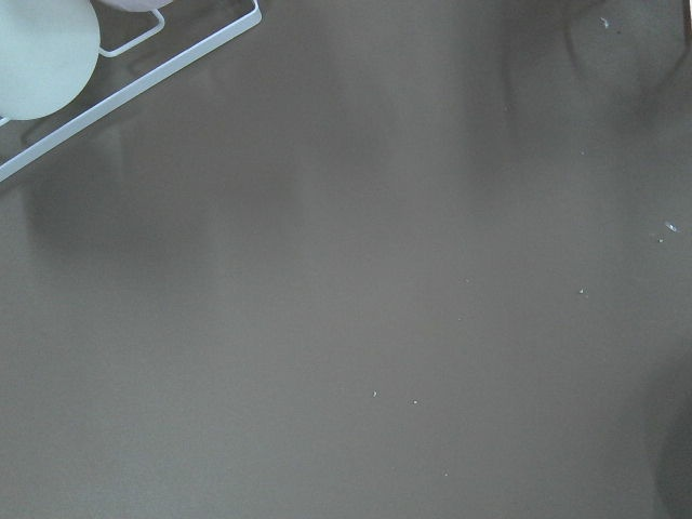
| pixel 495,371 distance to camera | 32.0 cm |
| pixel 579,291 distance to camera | 32.0 cm |
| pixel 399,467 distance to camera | 32.0 cm |
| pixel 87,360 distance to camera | 32.1 cm |
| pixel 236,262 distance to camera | 32.1 cm |
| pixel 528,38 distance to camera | 32.1 cm |
